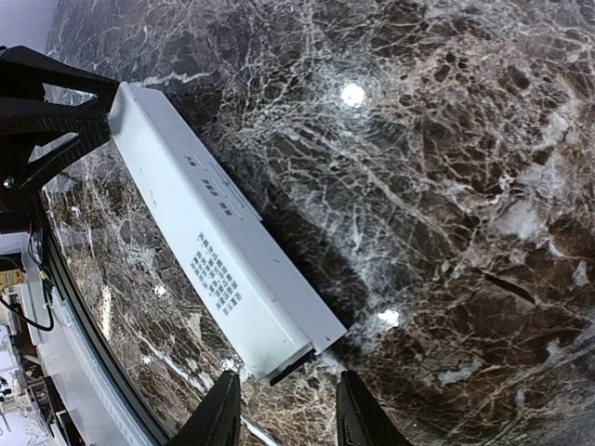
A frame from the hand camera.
Input: How far apart are the spot at (553, 214) and the spot at (130, 141) in real space, point to point? Answer in inches. Leave out the unit.
Output: 6.4
Input: What depth does the camera see the spot at (553, 214) at? Answer in inches. Leave out the unit.
Output: 2.5
Input: Could you work out the distance between the spot at (420, 192) and the spot at (189, 390)? Answer in inches. Leave out the unit.
Output: 6.8
Input: Depth-wise, which is further back, the spot at (189, 390) or the spot at (350, 47)?
Output: spot at (189, 390)
Input: Of the spot at (180, 228) and the spot at (130, 141), which one is farther from the camera?
Output: spot at (130, 141)
Input: Would the spot at (420, 192) be more than 2 inches from the camera in this shot? Answer yes or no.
Output: Yes
Input: How much distance separates the camera from the spot at (390, 264)? Answer in inches. Leave out the unit.
Output: 3.7
